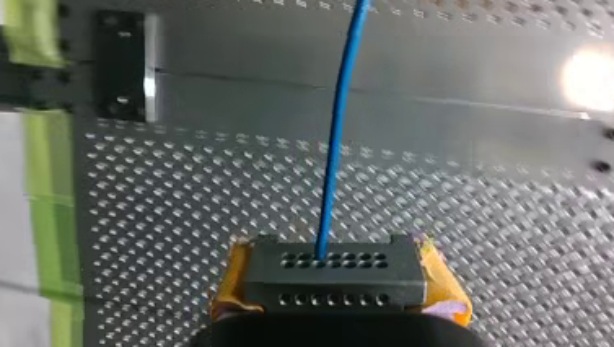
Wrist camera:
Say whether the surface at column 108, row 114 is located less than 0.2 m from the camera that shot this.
No

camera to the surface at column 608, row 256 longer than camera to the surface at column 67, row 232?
No

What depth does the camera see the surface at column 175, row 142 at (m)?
0.482

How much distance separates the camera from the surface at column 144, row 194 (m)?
0.503

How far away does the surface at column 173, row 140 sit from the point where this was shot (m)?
0.482

